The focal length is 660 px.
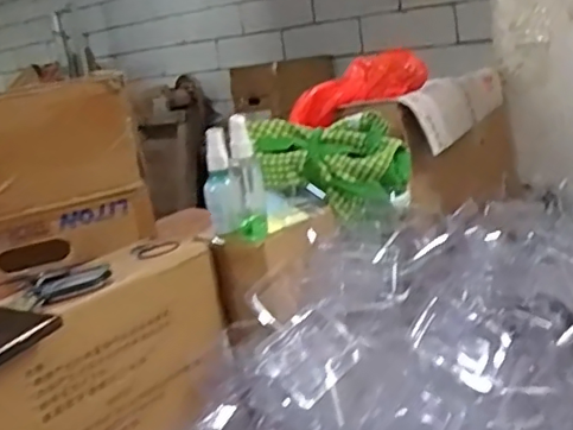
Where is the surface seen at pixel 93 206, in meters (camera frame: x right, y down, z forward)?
(-0.259, -0.015, 0.906)

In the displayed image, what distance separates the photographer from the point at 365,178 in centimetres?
82.3

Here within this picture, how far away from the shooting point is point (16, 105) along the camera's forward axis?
2.784 feet

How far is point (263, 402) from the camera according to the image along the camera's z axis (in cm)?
63.3

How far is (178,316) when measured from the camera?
0.73 meters

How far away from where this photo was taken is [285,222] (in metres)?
0.79

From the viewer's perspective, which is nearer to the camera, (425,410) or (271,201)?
(425,410)

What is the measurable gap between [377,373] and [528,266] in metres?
0.27

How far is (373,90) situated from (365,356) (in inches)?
17.34

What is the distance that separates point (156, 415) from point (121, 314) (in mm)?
124

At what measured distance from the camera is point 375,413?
2.039ft

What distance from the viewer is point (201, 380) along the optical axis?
76.2 centimetres

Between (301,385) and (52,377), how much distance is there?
0.23 meters

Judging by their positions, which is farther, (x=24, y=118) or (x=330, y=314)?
(x=24, y=118)

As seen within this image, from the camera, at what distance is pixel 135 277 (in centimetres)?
70.0

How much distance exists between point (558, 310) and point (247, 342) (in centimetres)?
36.8

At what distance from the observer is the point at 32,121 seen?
2.799ft

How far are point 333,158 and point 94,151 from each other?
1.064ft

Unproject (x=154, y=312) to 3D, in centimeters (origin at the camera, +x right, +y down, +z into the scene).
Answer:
(-13.5, 9.9, 70.8)

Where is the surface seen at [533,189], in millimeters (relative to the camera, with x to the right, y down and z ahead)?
(439, -47, 1158)

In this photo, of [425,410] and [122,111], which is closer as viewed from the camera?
[425,410]

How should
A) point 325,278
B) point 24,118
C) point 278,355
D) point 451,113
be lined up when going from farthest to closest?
1. point 451,113
2. point 24,118
3. point 325,278
4. point 278,355

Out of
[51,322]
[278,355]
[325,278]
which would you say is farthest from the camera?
[325,278]
